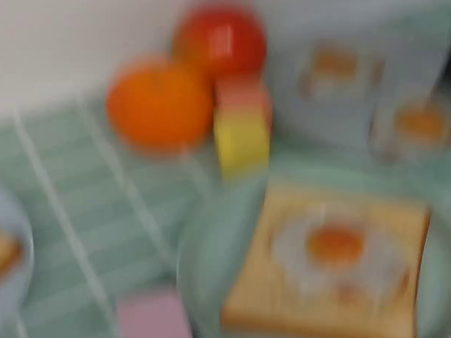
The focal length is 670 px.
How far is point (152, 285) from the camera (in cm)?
44.1
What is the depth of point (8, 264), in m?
0.430
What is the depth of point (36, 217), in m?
0.478
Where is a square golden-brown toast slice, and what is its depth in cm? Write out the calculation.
Position in the image: (335, 315)
Endpoints: (248, 251), (417, 283)
Size in pixels = sqrt((417 - 248)^2 + (283 - 251)^2) = 172 px
Actual size: about 10.7 cm
Distance from the camera = focal length * actual size / size in pixels = 670 * 10.7 / 172 = 41.7 cm
